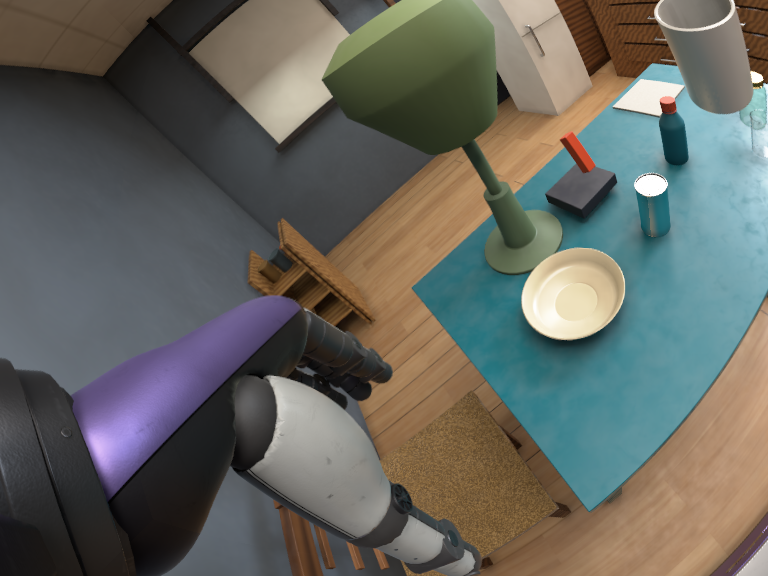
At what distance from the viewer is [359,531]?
0.126 metres

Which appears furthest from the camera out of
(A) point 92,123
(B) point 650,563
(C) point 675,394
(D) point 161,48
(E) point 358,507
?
(D) point 161,48

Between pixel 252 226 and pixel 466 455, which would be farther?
pixel 252 226

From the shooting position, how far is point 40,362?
464 millimetres

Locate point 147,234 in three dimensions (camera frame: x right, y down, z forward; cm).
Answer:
(-101.0, -22.9, 120.9)

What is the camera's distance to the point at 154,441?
0.070 meters

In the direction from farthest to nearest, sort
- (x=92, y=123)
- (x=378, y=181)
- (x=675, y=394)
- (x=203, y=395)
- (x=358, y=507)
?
(x=378, y=181)
(x=92, y=123)
(x=675, y=394)
(x=358, y=507)
(x=203, y=395)

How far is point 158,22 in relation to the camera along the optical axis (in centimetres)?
171.2

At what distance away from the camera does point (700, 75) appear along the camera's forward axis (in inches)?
6.69

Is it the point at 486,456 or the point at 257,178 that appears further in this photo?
the point at 257,178

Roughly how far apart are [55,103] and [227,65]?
1.432 m

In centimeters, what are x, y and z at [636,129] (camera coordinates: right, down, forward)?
(70.3, -44.1, 69.9)

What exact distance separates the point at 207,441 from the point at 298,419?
0.038m

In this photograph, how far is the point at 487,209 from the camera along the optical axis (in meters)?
2.159

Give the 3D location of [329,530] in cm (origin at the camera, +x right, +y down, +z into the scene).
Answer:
(-2.4, 10.9, 12.6)

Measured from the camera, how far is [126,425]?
0.067m

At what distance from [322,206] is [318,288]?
3.944 feet

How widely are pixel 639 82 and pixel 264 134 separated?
2.604 metres

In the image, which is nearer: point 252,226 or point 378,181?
point 252,226

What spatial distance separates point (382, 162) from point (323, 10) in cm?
148.1

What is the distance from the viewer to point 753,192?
387mm

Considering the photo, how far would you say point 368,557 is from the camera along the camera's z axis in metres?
0.876

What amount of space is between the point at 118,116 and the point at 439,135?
239.1 centimetres
